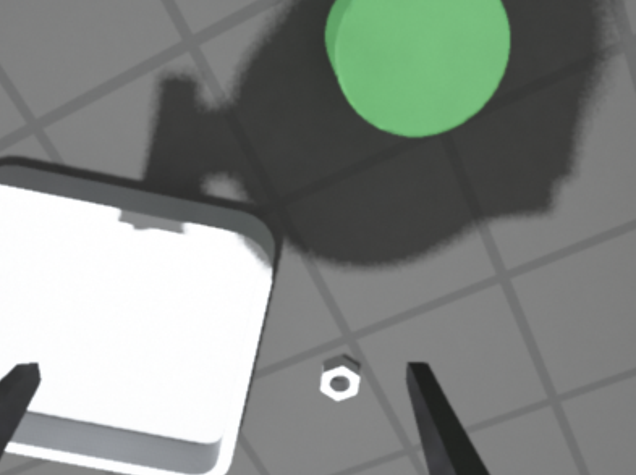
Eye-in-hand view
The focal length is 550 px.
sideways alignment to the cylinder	right 42 mm
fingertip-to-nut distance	90 mm
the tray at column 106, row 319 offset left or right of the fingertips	left 50 mm
